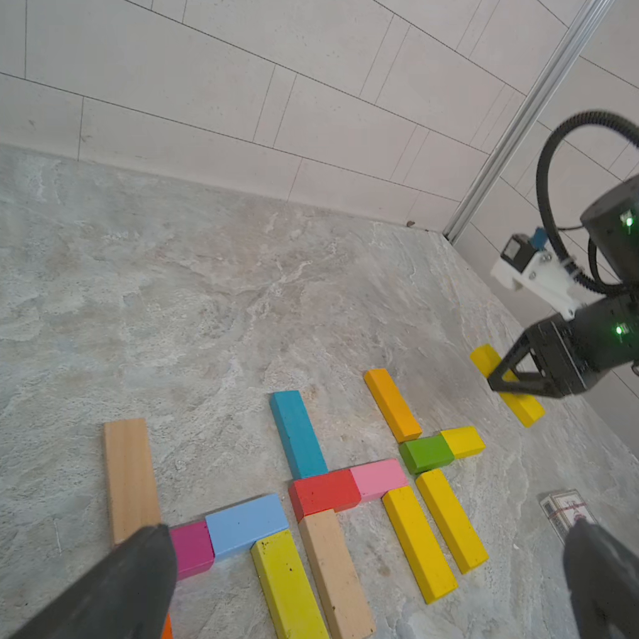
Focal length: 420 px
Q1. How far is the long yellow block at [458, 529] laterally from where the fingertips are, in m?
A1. 0.085 m to the right

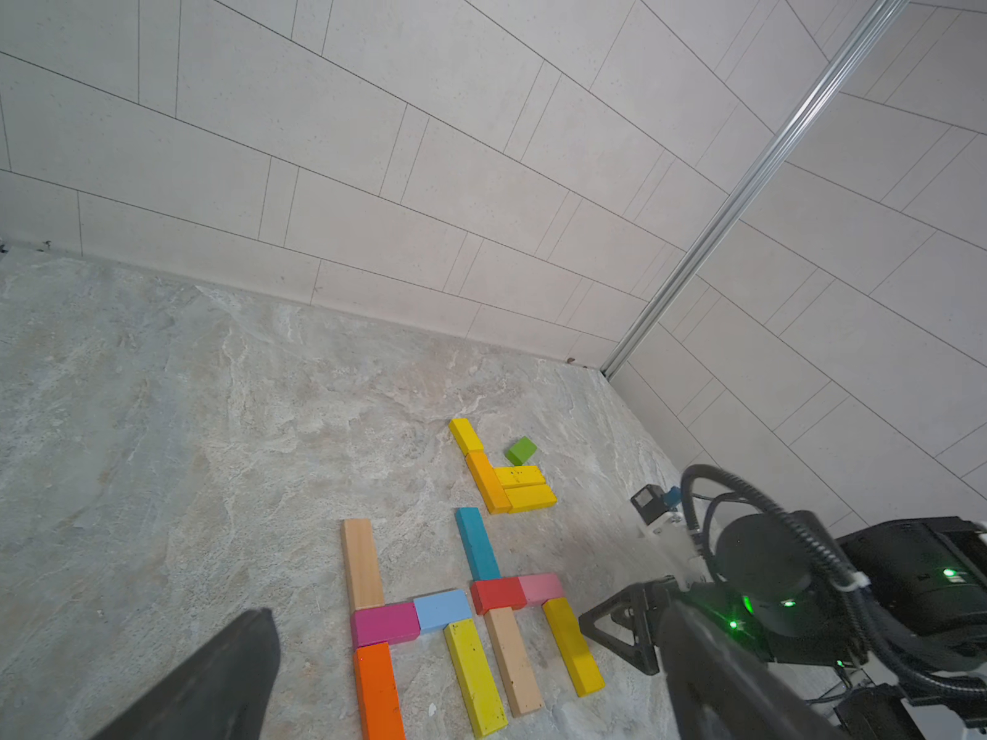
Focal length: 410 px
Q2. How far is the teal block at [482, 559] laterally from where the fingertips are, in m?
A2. 0.012 m to the right

